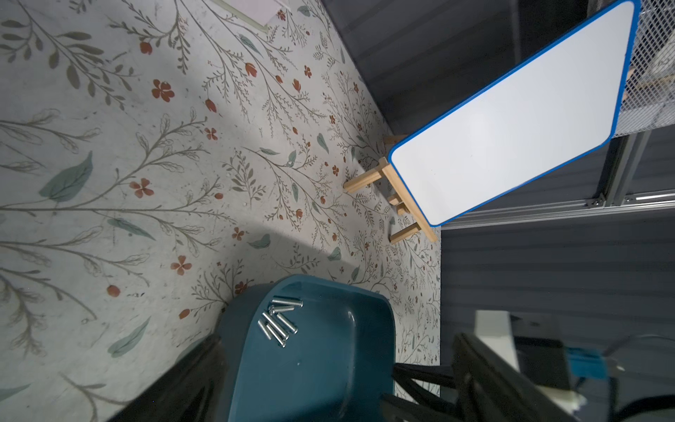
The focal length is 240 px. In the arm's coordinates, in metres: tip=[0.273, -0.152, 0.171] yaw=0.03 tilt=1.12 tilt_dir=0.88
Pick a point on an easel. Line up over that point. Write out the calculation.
Easel: pixel (399, 199)
Where the gripper would land: (176, 316)
Gap right in the image ≈ 0.293 m
Gap up in the image ≈ 0.151 m
Image right, in the arm's axes = (cos(yaw), sin(yaw)) = (cos(0.03), sin(0.03)) = (1.000, 0.030)
Image up, in the arm's axes = (-sin(yaw), cos(yaw)) = (-0.030, 1.000)
Move = gap right · image right + gap up · image up = 0.293 · (1.000, 0.030) + 0.151 · (-0.030, 1.000) = (0.288, 0.160) m
New position = tip + move = (0.273, -0.152) + (0.288, 0.160) = (0.561, 0.008) m
Length of the move = √(0.288² + 0.160²) = 0.329 m
Lined up to begin with (within 0.02 m)? 0.329 ≥ 0.02, so no
